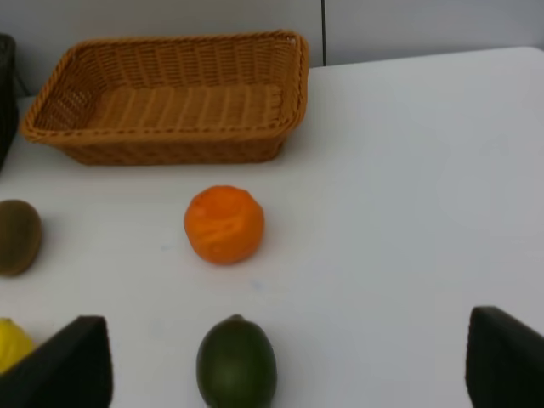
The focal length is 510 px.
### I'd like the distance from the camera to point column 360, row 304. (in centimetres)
42.2 centimetres

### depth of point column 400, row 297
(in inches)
16.7 inches

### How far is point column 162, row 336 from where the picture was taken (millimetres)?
421 millimetres

